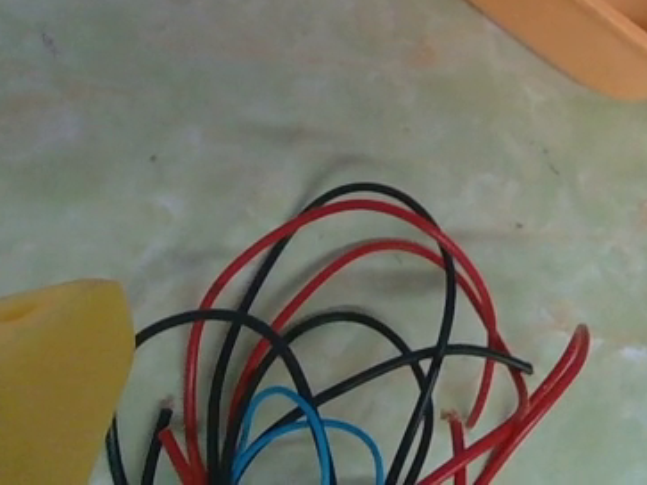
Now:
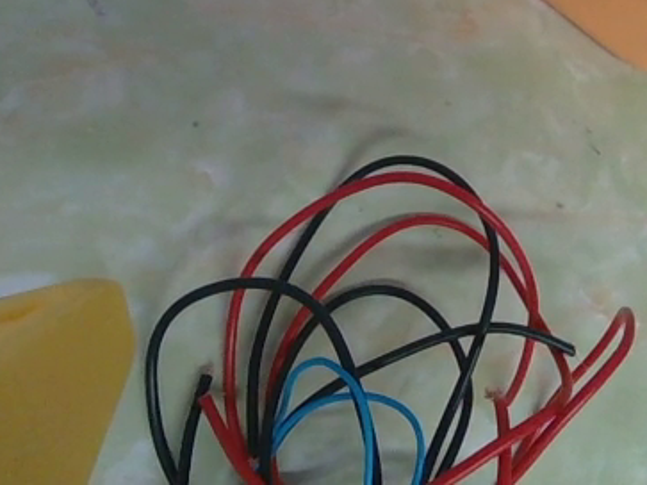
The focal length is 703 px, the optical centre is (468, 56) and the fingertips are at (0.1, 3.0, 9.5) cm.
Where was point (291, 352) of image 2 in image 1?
[251, 382]
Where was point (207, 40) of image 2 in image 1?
[164, 74]
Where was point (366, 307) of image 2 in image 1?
[327, 334]
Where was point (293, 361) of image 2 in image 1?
[253, 391]
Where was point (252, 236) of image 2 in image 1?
[211, 268]
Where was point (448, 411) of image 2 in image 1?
[407, 434]
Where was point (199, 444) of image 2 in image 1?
[159, 480]
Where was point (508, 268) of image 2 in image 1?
[468, 289]
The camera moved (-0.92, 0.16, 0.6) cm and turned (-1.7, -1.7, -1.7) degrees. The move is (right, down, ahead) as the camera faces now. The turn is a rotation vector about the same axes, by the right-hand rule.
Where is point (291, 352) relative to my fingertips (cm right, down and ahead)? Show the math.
In image 1: (251, 382)
Lens distortion: small
With the camera's turn undone = (251, 382) rotated by (1.7, 1.7, 1.7) degrees = (267, 348)
Parallax in x = 267 − 291 = -24 px
Pixels from centre = 267 − 468 = -201 px
Depth = (focal length × move right − pixels from centre × move ahead) / parallax = (703 × (-0.92) − (-201) × 0.6) / (-24) = (-646.76 − (-120.6)) / (-24) = -526.16 / (-24) = 21.9 cm
Right of the camera = (x − centre x) × depth / focal length = (291 − 468) × 21.9 / 703 = -5.5 cm
Down from the camera = (y − centre y) × depth / focal length = (352 − 56) × 21.9 / 703 = 9.2 cm
Offset = (right, down, depth) − fingertips = (-5.5, 9.2, 21.9) − (0.1, 3.0, 9.5) = (-5.6, 6.2, 12.4) cm
Is that point where the fingertips would close? no
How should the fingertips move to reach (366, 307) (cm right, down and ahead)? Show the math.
In image 1: (327, 334)
Lens distortion: small
With the camera's turn undone = (327, 334) rotated by (1.7, 1.7, 1.7) degrees = (342, 305)
Parallax in x = 342 − 366 = -24 px
Pixels from centre = 342 − 468 = -126 px
Depth = (focal length × move right − pixels from centre × move ahead) / parallax = (703 × (-0.92) − (-126) × 0.6) / (-24) = (-646.76 − (-75.6)) / (-24) = -571.16 / (-24) = 23.8 cm
Right of the camera = (x − centre x) × depth / focal length = (366 − 468) × 23.8 / 703 = -3.5 cm
Down from the camera = (y − centre y) × depth / focal length = (307 − 56) × 23.8 / 703 = 8.5 cm
Offset = (right, down, depth) − fingertips = (-3.5, 8.5, 23.8) − (0.1, 3.0, 9.5) = (-3.6, 5.5, 14.3) cm
Is that point where the fingertips would close? no
